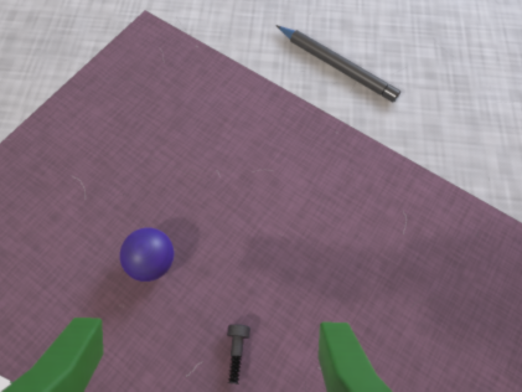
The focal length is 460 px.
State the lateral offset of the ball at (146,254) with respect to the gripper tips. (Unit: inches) 1.5 inches to the left
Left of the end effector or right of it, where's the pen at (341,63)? right
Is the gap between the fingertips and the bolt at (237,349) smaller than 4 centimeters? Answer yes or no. no
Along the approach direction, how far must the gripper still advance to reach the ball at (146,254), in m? approx. 0.073 meters
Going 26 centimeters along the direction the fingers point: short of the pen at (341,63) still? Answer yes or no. no
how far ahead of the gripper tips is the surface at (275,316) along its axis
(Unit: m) approx. 0.079 meters
